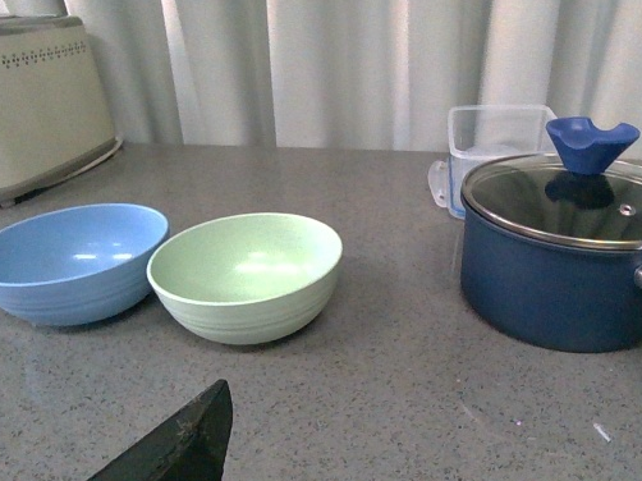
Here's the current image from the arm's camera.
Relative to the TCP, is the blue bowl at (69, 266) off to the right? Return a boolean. false
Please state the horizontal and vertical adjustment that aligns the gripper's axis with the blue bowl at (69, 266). Shift 282 millimetres left and 137 millimetres down.
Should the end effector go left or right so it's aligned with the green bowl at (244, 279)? That's left.
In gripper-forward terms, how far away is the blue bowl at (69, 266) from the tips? About 303 millimetres, forward only.
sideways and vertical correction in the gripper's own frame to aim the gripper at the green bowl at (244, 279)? Move 129 millimetres left and 142 millimetres down.
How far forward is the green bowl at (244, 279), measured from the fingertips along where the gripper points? Looks like 290 millimetres.
